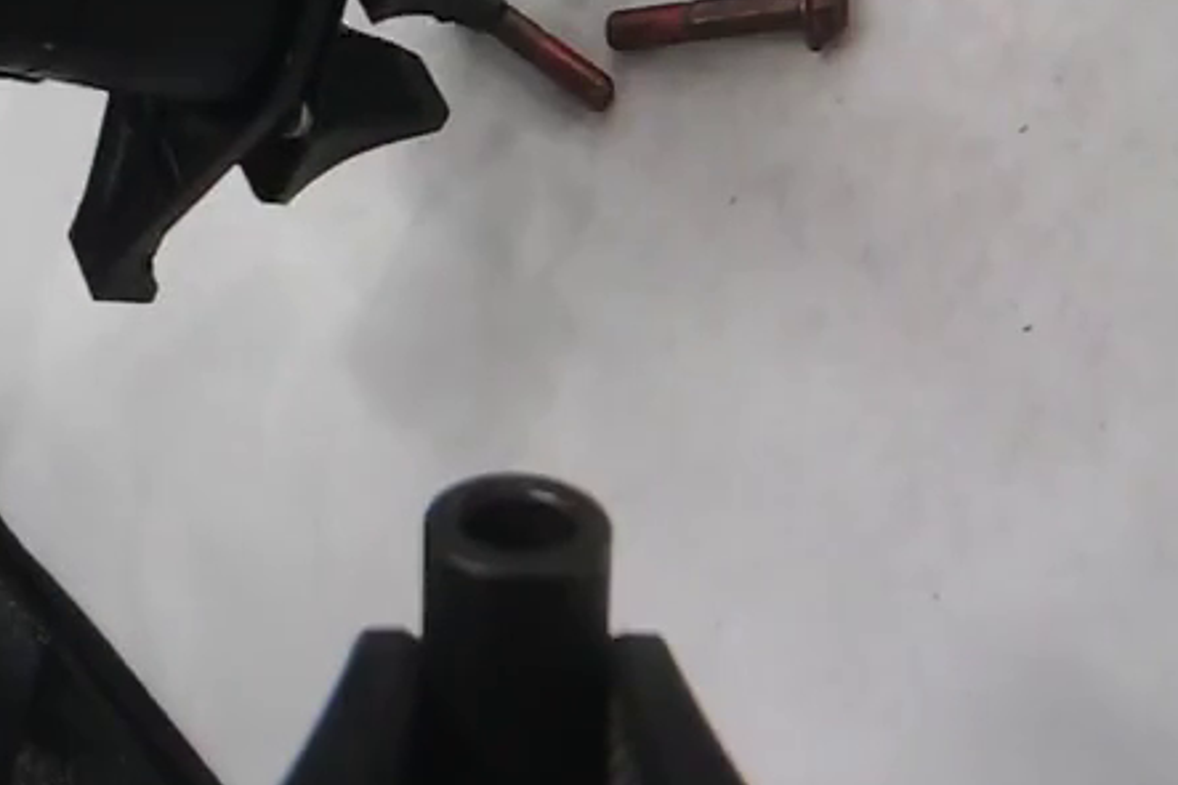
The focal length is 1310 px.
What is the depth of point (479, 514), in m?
0.110
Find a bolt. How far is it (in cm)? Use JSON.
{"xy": [812, 3], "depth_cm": 31.8}
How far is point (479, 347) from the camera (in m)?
0.363
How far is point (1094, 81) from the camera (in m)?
0.295
